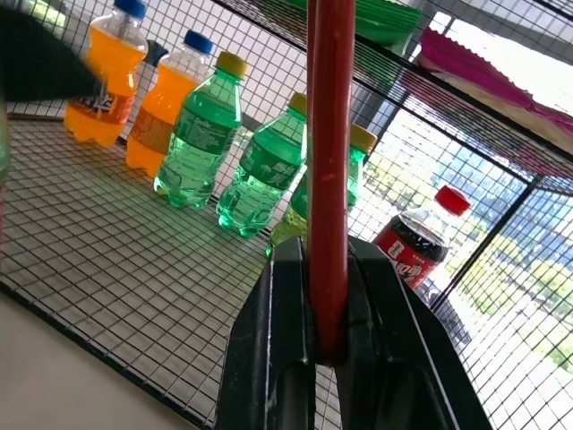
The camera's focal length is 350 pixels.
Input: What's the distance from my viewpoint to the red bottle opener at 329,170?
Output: 6.4 cm.
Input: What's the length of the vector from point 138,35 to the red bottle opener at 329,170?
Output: 38.8 cm.
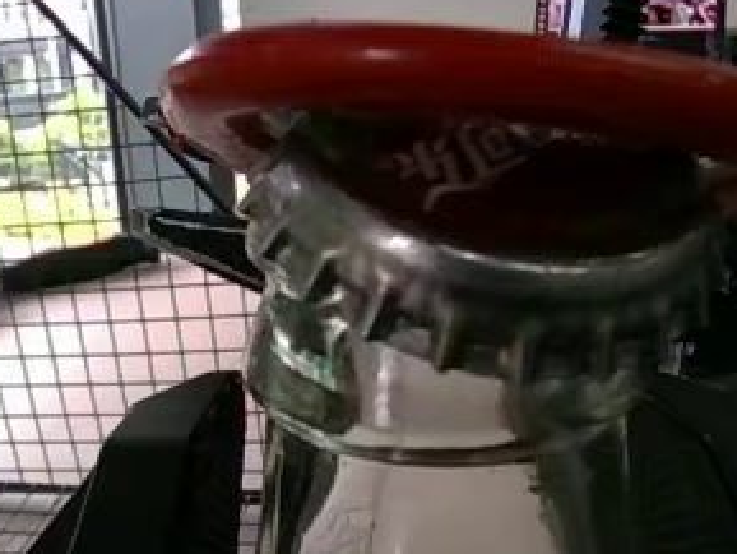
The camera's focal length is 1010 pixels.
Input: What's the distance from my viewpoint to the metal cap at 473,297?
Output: 6.7 cm.
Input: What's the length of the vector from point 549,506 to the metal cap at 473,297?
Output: 1.9 cm.
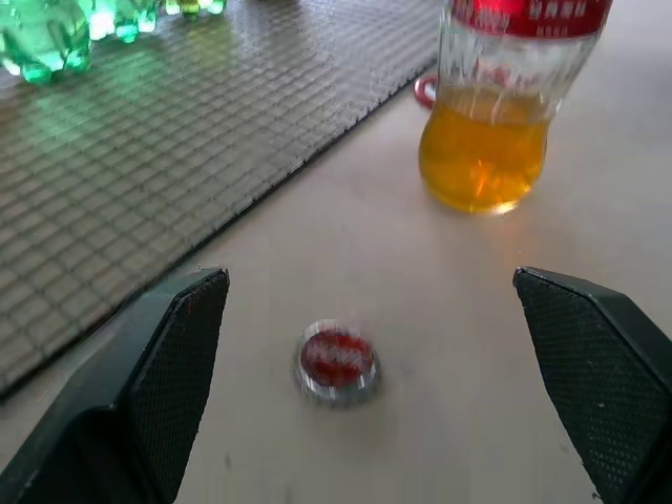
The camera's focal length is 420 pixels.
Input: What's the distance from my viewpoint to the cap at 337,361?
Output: 13.1 cm.
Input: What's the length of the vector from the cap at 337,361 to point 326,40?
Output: 25.5 cm.
